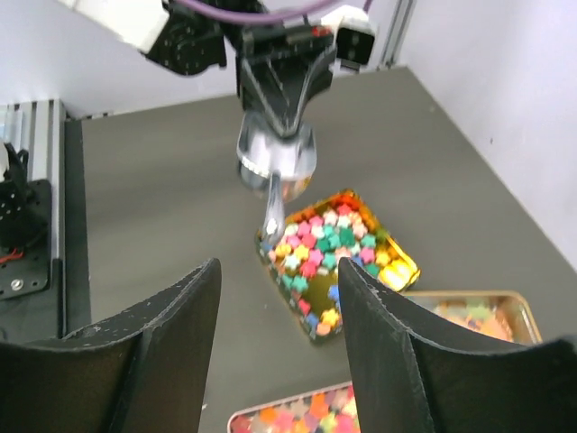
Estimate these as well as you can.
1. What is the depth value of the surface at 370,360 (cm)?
Around 9.5 centimetres.
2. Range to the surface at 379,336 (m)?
Around 0.087 metres.
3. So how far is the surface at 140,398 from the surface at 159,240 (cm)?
Around 49.5 centimetres.
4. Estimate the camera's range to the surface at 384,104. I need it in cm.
Around 73.8 centimetres.
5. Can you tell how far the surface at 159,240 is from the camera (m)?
Around 0.532 metres.
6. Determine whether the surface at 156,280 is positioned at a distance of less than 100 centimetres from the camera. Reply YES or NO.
YES.
